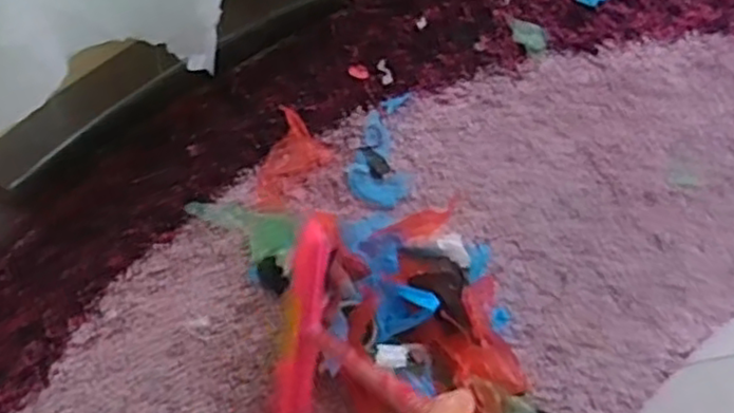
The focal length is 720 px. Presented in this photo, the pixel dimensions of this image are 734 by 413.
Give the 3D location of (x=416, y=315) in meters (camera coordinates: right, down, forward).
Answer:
(0.076, 0.173, 1.189)

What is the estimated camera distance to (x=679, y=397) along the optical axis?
1168mm

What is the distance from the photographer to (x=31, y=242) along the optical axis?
1.179 metres

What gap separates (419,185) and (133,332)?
0.558 m

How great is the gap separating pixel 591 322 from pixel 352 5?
28.29 inches

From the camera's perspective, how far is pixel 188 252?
1225 mm

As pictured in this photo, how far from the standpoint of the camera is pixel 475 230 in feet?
4.295

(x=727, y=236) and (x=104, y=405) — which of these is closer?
(x=104, y=405)

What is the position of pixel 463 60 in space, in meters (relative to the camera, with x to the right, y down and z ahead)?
(0.181, -0.281, 1.400)

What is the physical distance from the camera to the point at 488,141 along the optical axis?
4.476ft

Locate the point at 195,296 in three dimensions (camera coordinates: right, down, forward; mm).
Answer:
(-291, 152, 1214)

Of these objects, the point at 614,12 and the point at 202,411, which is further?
the point at 614,12

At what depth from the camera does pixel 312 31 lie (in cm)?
136.8

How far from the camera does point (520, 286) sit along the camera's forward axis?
1.296 m

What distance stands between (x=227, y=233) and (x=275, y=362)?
0.231m

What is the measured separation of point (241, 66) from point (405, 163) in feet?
1.145

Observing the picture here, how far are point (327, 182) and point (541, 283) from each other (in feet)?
1.343

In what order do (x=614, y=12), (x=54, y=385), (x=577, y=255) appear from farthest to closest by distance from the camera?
1. (x=614, y=12)
2. (x=577, y=255)
3. (x=54, y=385)

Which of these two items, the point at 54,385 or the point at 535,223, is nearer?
the point at 54,385

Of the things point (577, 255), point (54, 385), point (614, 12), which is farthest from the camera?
point (614, 12)

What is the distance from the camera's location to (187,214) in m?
1.233

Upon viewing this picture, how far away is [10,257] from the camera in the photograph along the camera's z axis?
3.852ft

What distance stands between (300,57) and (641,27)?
0.682 m
